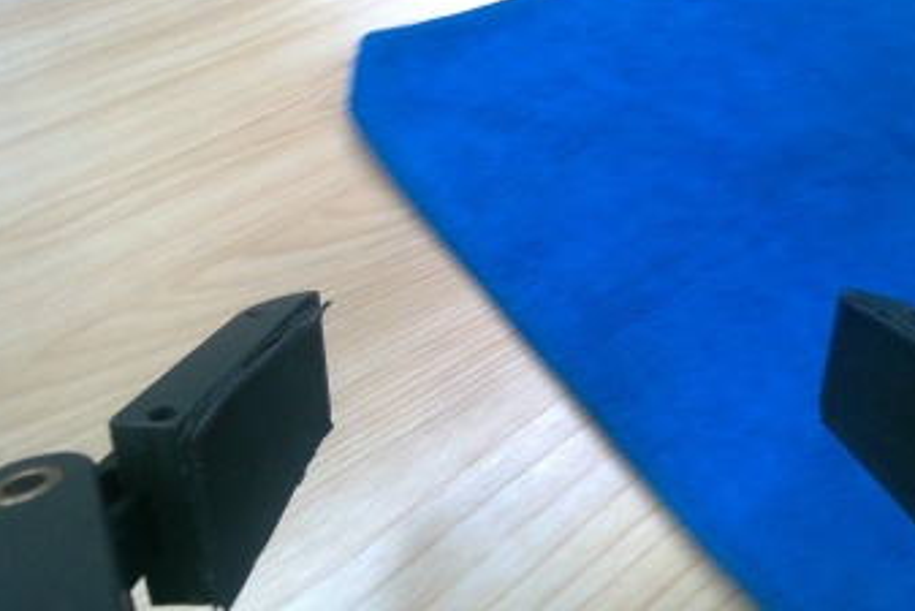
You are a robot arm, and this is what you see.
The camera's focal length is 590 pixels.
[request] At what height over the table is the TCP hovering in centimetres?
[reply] 6.3 centimeters
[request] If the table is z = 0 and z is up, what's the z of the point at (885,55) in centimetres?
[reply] 0.0 centimeters
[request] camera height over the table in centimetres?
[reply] 16.3 centimeters
